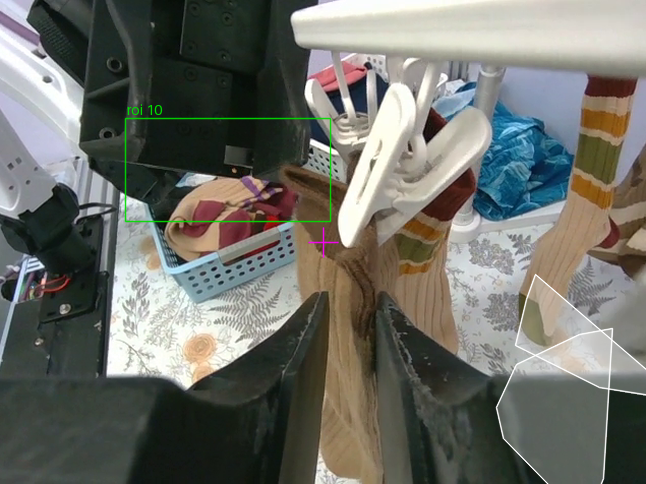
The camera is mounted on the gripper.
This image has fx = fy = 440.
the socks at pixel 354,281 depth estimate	14 cm
